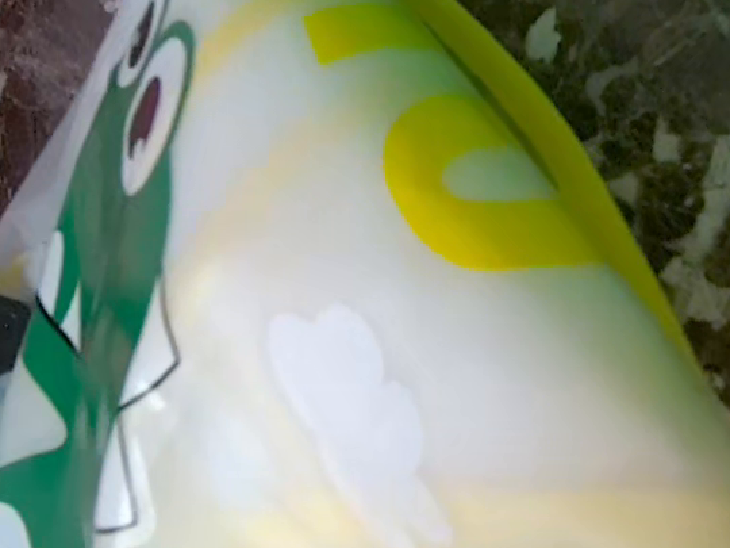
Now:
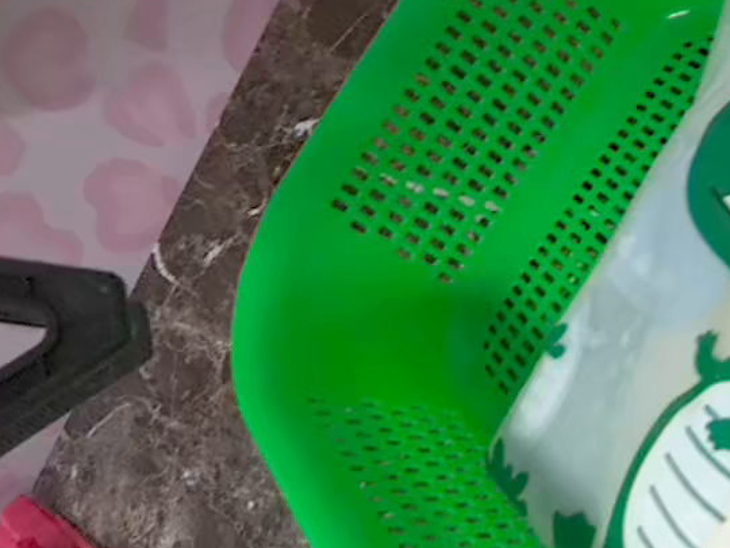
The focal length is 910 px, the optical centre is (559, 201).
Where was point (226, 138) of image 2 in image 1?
out of view
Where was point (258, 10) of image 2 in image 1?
out of view
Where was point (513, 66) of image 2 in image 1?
out of view
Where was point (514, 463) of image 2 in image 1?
out of view
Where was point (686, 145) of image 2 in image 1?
out of view
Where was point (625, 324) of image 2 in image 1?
out of view
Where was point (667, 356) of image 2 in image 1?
out of view
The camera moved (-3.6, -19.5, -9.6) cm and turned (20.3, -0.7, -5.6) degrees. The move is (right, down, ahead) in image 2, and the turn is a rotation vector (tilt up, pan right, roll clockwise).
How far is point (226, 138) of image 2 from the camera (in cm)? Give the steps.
In image 1: out of view, so can't triangulate
Estimated depth ~ 59.2 cm
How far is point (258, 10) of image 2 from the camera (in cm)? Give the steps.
In image 1: out of view, so can't triangulate
Estimated depth ~ 65.5 cm
